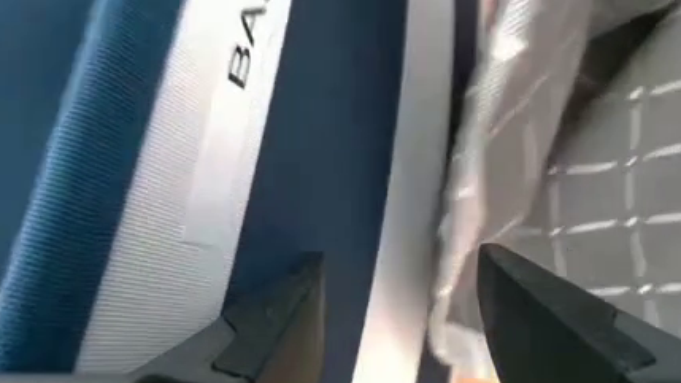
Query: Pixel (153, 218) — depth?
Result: 75mm
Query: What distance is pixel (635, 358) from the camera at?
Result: 62mm
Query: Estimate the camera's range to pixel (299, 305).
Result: 80mm
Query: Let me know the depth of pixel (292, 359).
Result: 77mm
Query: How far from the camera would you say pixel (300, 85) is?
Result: 101mm
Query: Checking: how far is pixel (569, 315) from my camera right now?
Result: 74mm
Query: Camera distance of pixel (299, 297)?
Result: 83mm
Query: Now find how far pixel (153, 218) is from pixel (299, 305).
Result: 25mm
